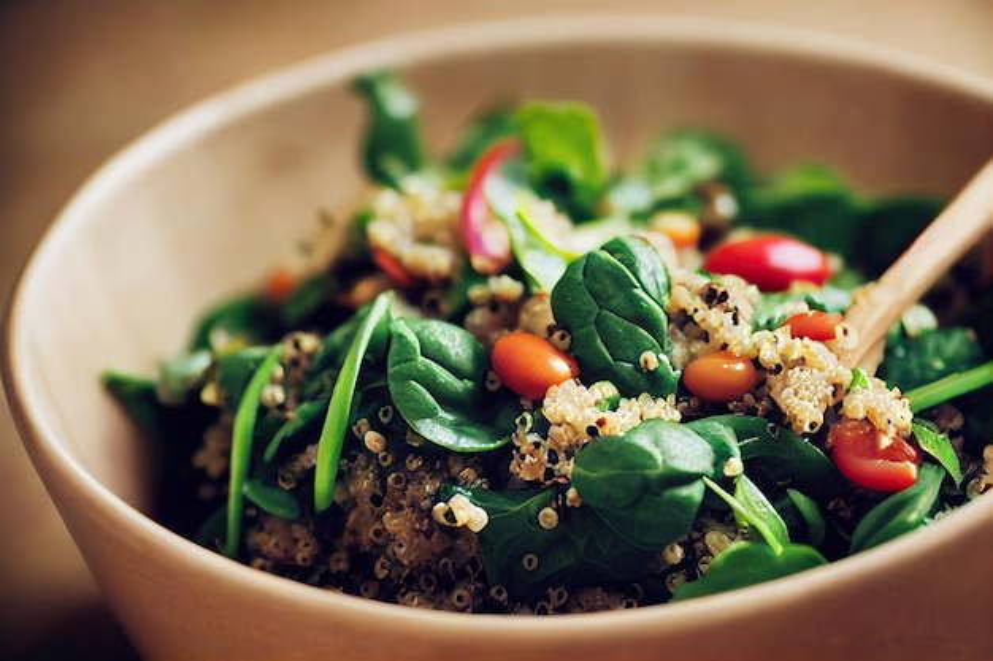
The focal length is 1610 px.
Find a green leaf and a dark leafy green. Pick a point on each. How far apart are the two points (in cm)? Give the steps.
Green leaf: at (345, 403), depth ≈ 39.9 cm
Dark leafy green: at (617, 316), depth ≈ 39.4 cm
Offset across the image ≈ 7.1 cm
Depth offset = 39.9 - 39.4 = 0.5 cm
Distance = √(offset across the image² + depth offset²) = √(7.1² + 0.5²) = 7.1 cm
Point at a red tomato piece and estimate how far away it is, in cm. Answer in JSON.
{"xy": [481, 216], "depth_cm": 45.8}
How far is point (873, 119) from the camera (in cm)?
53.4
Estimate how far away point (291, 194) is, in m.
0.557
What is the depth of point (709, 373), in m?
0.387
